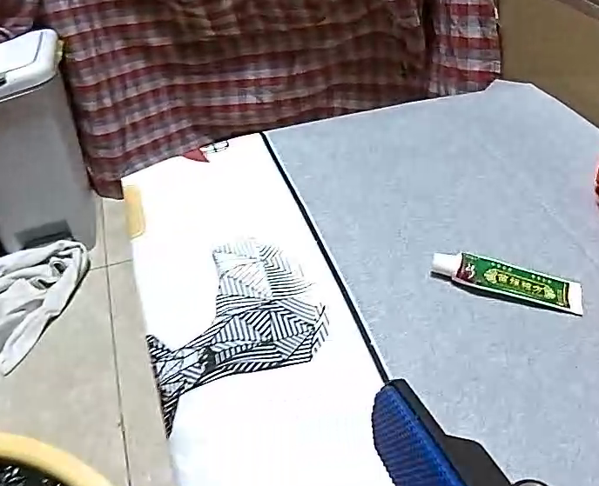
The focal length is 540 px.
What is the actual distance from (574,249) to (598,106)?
27.0cm

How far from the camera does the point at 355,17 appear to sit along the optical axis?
0.839m

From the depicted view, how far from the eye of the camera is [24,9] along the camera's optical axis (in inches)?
29.61

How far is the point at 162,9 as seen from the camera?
0.872 m

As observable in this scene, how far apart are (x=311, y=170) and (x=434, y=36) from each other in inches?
17.38

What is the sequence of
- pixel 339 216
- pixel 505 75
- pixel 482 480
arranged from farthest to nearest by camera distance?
pixel 505 75 → pixel 339 216 → pixel 482 480

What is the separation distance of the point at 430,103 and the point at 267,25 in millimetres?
456

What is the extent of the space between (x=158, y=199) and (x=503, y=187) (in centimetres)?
29.4

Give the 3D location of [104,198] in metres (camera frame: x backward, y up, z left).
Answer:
(-0.960, 0.085, 0.365)

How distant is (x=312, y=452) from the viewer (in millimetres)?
269

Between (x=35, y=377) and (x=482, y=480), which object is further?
(x=35, y=377)

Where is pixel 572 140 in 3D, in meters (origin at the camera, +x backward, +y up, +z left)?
(-0.504, 0.103, -0.291)

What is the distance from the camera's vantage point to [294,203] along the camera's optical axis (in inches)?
16.88

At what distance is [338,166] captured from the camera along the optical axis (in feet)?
1.543

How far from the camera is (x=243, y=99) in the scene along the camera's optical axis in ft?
3.254

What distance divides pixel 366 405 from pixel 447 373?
0.181 feet

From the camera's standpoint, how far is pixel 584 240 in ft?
1.280

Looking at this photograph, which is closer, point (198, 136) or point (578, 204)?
point (578, 204)

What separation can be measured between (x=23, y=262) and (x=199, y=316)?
0.601 m

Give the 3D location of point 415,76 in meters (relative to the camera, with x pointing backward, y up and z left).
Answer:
(-0.834, 0.265, -0.197)

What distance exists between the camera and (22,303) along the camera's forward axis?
0.740m

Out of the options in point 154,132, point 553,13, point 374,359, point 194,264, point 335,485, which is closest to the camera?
point 335,485

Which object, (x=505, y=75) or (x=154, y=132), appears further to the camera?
(x=154, y=132)
